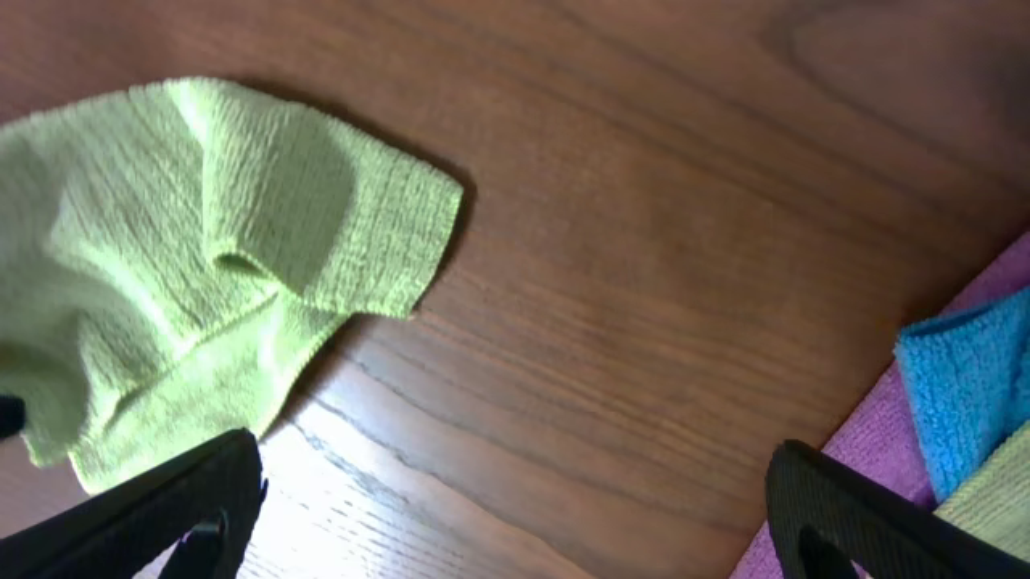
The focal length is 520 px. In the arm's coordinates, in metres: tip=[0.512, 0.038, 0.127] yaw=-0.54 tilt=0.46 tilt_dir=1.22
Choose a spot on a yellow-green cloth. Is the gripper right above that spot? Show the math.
Yellow-green cloth: at (985, 509)
Spot straight below the gripper: (540, 373)
Offset right in the picture ≈ 0.159 m
Offset up in the picture ≈ -0.041 m
Picture right, in the arm's axes = (cos(yaw), sin(yaw)) = (cos(-0.54), sin(-0.54)) = (0.858, -0.514)
Picture up, in the arm's axes = (-sin(yaw), cos(yaw)) = (0.514, 0.858)
Move = offset right × picture right + offset up × picture up = 0.159 × (0.858, -0.514) + (-0.041) × (0.514, 0.858) = (0.115, -0.117) m
Target = tip + move = (0.512, 0.038) + (0.115, -0.117) = (0.627, -0.079) m
Length of the move = √(0.115² + (-0.117)²) = 0.164 m
Lined up (within 0.02 m)? 0.164 ≥ 0.02, so no
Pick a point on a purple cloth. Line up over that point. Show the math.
Purple cloth: at (874, 444)
Spot straight below the gripper: (540, 373)
Offset right in the picture ≈ 0.129 m
Offset up in the picture ≈ -0.023 m
Picture right, in the arm's axes = (cos(yaw), sin(yaw)) = (cos(-0.54), sin(-0.54)) = (0.858, -0.514)
Picture up, in the arm's axes = (-sin(yaw), cos(yaw)) = (0.514, 0.858)
Move = offset right × picture right + offset up × picture up = 0.129 × (0.858, -0.514) + (-0.023) × (0.514, 0.858) = (0.099, -0.086) m
Target = tip + move = (0.512, 0.038) + (0.099, -0.086) = (0.611, -0.048) m
Length of the move = √(0.099² + (-0.086)²) = 0.131 m
Lined up to begin with (within 0.02 m)? 0.131 ≥ 0.02, so no
